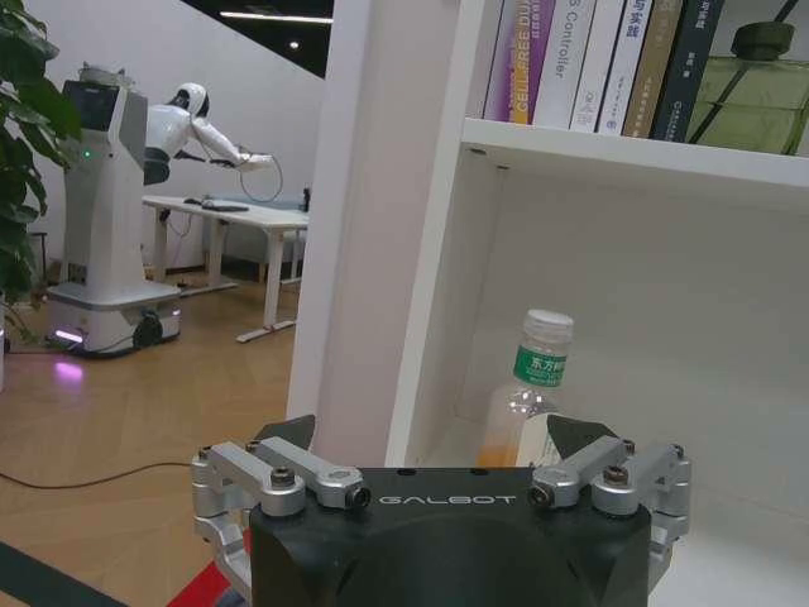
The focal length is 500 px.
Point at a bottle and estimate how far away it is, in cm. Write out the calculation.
Location: (529, 397)
Edges: (501, 385), (558, 397)
Size in pixels = sqrt((558 - 501)^2 + (397 - 385)^2) = 58 px
True size: about 4.9 cm
Distance = focal length * true size / size in pixels = 500 * 4.9 / 58 = 42.2 cm
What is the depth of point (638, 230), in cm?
57.0
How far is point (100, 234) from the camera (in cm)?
232.0
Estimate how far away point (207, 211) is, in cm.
312.0
